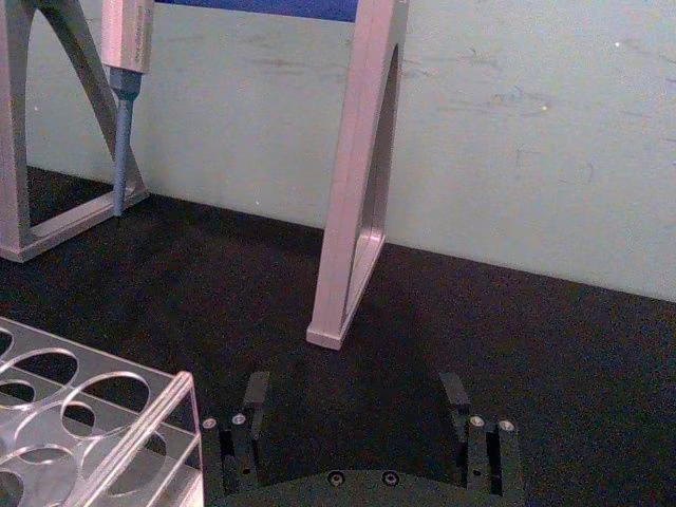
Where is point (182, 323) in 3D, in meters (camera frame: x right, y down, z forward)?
(-0.114, 0.052, 0.307)

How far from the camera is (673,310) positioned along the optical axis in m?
0.377

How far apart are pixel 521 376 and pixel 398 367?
0.087 m

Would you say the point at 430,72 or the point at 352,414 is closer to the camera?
the point at 352,414

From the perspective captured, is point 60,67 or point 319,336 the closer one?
point 319,336

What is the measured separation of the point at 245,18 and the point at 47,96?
281 millimetres

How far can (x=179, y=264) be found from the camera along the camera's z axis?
1.228ft

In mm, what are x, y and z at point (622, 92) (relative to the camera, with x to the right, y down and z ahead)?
(229, -129, 329)

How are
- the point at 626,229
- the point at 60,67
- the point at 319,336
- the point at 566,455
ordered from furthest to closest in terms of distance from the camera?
the point at 60,67 → the point at 626,229 → the point at 319,336 → the point at 566,455

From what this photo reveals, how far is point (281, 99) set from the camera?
0.411 metres

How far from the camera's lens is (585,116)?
34.3 cm

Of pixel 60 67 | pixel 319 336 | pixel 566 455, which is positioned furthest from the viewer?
pixel 60 67

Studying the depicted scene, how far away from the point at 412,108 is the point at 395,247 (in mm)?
138

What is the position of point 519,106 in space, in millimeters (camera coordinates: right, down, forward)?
(157, -126, 353)

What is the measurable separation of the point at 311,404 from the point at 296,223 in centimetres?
24.4

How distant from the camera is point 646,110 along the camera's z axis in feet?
1.082

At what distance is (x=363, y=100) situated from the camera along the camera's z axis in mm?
247

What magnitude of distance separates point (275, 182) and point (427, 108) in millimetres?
179

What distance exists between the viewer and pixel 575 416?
26.3cm

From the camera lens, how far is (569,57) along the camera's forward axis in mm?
327

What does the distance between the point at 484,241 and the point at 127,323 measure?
32.8cm

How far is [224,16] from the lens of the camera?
388 millimetres

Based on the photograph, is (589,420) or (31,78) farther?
(31,78)
